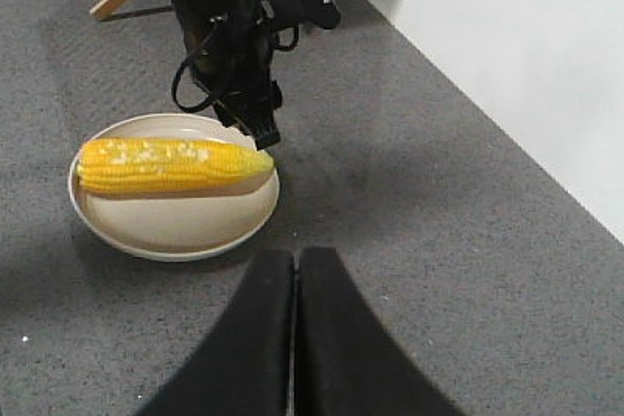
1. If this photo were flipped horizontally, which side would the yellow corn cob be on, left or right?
right
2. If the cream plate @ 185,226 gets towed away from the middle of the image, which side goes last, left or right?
right
